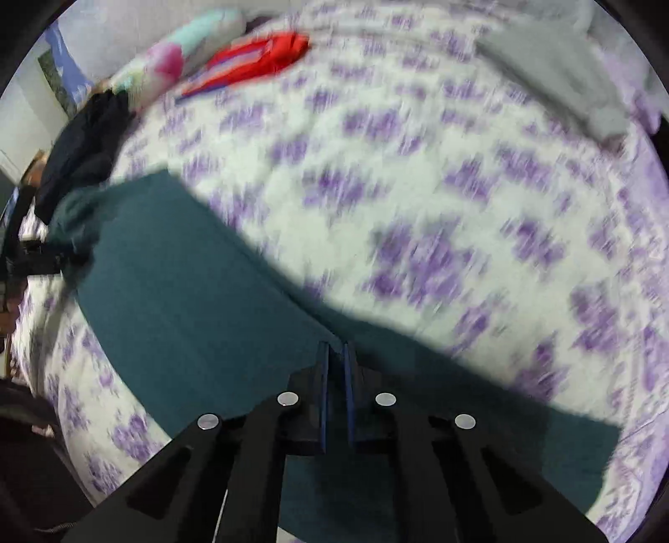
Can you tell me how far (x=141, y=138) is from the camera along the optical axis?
0.934ft

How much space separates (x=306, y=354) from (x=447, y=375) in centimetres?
8.2

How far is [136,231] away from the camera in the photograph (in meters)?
0.20

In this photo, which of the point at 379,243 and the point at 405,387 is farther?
the point at 379,243

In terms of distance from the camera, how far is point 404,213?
173mm

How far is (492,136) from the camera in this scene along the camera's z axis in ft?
0.65

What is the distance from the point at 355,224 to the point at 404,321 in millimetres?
73

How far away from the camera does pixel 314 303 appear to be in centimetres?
15.6

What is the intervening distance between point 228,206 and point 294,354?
0.13 metres

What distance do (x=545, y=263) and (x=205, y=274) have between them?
0.26 meters

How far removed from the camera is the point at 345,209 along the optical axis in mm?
179

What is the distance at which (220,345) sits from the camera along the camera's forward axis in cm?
14.9

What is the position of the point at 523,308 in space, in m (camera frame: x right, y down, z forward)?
(0.126, 0.017, 0.138)

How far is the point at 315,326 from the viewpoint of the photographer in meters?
0.15

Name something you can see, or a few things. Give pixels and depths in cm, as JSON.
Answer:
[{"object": "teal pants", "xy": [200, 292], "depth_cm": 16.4}]

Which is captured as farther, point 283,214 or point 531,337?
point 283,214

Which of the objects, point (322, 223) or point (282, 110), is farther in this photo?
point (282, 110)

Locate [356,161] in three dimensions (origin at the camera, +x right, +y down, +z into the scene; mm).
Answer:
(18, -101, 195)
